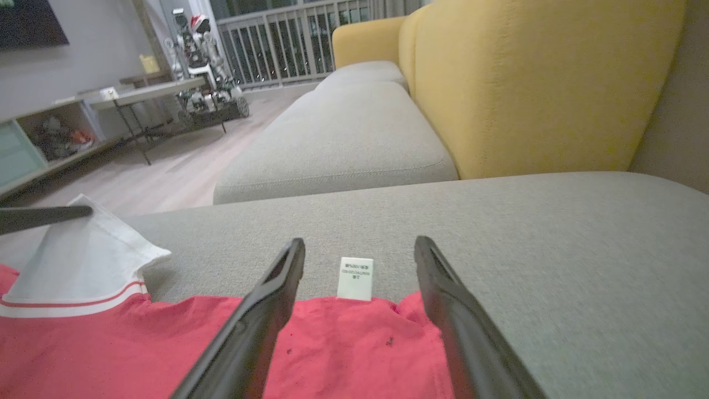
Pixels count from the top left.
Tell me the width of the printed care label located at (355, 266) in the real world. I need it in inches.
1.0
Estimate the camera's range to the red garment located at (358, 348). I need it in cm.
18.3
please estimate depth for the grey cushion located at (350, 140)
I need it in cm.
64.9
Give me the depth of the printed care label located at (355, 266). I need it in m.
0.209
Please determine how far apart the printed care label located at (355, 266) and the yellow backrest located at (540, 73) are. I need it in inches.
17.9
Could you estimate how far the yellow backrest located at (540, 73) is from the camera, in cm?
42.6
